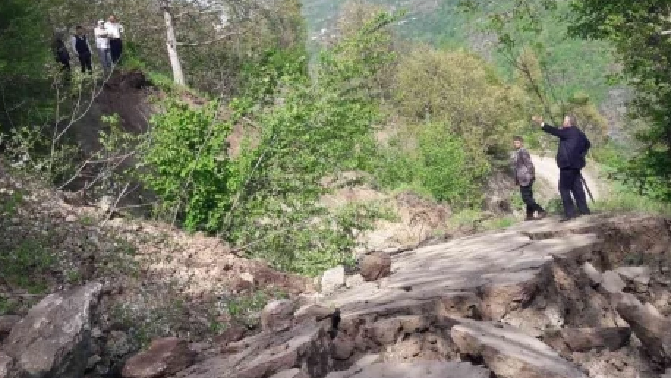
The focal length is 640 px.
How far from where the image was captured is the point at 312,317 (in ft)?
18.0

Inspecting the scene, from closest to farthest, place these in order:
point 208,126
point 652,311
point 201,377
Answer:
point 201,377, point 652,311, point 208,126

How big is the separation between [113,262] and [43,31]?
21.0 ft

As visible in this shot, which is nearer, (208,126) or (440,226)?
(208,126)

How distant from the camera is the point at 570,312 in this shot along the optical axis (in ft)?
20.5

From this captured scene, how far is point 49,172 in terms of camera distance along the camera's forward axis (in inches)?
315

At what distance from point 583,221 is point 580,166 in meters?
0.85

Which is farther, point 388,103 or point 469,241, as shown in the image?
point 388,103

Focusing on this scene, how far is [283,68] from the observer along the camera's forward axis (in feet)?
31.9

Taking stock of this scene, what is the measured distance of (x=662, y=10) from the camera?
12.3m

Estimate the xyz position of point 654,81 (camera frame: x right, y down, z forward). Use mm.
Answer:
(6359, -2154, 12657)

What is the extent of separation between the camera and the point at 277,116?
8.81 meters

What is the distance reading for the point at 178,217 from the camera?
31.6ft

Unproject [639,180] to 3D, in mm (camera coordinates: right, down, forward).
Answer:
(6056, -167, 12708)

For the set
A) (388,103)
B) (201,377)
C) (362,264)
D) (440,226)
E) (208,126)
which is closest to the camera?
(201,377)

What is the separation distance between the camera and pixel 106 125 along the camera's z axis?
1421 cm

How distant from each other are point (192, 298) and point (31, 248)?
69.1 inches

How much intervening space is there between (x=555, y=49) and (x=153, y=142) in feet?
250

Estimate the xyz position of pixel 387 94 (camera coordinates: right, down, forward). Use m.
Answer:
(3.21, -5.86, 39.27)

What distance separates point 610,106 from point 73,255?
80.2 metres

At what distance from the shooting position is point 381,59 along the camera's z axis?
396 inches

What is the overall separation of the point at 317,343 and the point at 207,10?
1866 cm
